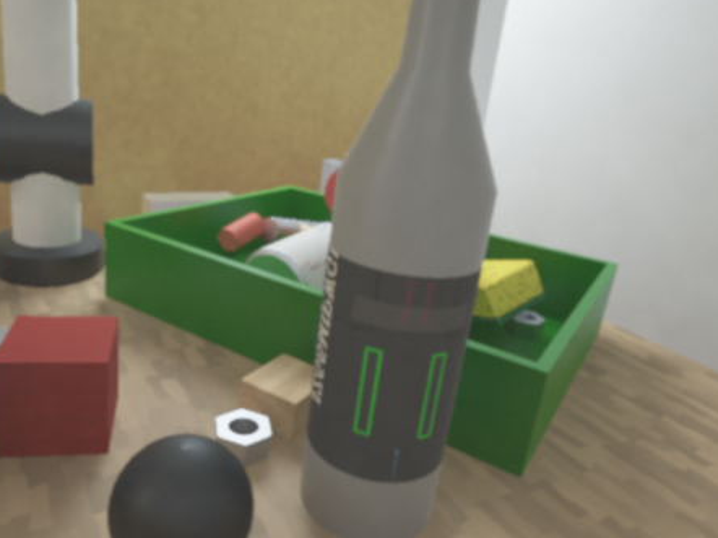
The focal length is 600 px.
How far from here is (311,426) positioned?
321 millimetres

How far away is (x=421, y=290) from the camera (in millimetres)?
270

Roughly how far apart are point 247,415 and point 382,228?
0.18 metres

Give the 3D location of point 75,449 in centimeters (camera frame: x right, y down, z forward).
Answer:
(-16.8, 10.7, 34.1)

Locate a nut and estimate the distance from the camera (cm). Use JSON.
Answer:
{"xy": [525, 325], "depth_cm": 59.1}

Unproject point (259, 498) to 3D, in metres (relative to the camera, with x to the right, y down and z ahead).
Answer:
(-0.056, 0.129, 0.334)

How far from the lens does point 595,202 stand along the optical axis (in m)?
0.82

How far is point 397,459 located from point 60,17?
486 millimetres

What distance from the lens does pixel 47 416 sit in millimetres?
329

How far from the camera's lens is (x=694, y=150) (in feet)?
2.35

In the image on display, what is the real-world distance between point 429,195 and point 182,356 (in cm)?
29.3

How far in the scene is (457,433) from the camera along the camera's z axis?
0.41m

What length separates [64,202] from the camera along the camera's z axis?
56.3 cm

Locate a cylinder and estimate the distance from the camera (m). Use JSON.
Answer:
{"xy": [241, 231], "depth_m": 0.621}

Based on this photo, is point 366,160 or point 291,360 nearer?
point 366,160

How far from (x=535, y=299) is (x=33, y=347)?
409mm

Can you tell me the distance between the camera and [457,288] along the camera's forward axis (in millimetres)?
277
